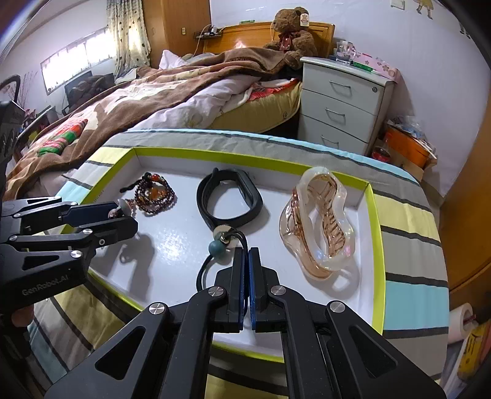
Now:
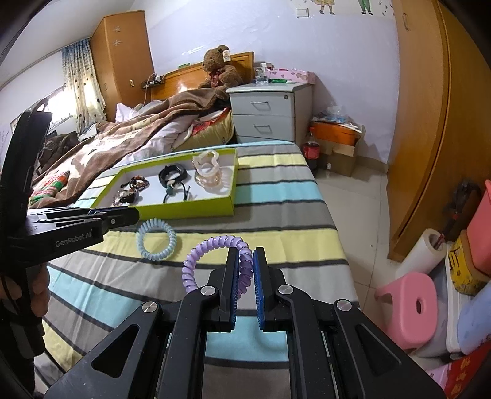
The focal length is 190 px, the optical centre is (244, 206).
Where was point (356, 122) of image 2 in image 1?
[429, 142]
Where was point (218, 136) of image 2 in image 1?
[279, 109]
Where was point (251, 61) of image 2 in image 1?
[331, 34]
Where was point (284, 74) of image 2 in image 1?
[369, 61]
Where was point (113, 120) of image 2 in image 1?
[156, 67]
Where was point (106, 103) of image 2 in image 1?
[151, 48]
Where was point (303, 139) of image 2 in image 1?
[374, 141]
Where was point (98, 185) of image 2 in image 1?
[101, 160]
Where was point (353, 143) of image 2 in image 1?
[423, 166]
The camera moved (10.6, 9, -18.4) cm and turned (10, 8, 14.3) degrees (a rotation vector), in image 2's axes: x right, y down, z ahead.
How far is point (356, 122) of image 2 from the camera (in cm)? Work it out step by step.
Same point in image 1: (429, 142)
Lens distortion: too large to triangulate
Estimated depth ≈ 106.6 cm
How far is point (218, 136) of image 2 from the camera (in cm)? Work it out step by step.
Same point in image 1: (279, 109)
Lens distortion: too large to triangulate
Estimated depth ≈ 104.8 cm
